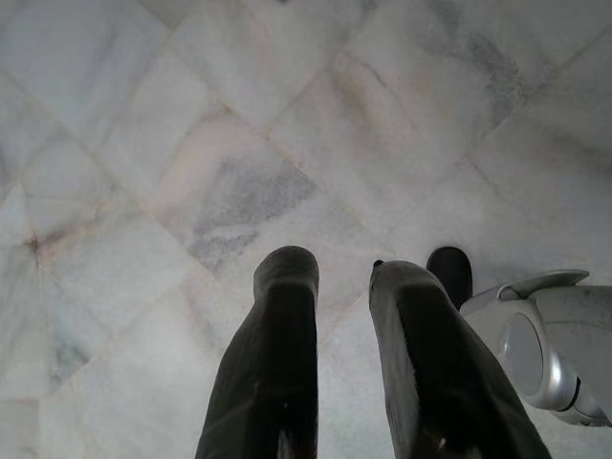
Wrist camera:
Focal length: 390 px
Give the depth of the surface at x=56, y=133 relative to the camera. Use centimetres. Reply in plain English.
The surface at x=56, y=133 has a depth from the camera of 77.4 centimetres.
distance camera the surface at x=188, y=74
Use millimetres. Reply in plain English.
The range from the camera to the surface at x=188, y=74 is 705 millimetres.
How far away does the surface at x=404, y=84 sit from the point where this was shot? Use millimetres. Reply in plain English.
Measured from the camera, the surface at x=404, y=84 is 629 millimetres away.
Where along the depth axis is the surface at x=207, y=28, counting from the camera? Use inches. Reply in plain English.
Along the camera's viewing axis, the surface at x=207, y=28 is 27.5 inches out.
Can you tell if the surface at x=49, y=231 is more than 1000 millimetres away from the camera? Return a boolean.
false
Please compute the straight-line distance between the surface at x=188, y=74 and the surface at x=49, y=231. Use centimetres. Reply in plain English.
The straight-line distance between the surface at x=188, y=74 and the surface at x=49, y=231 is 41.5 centimetres.
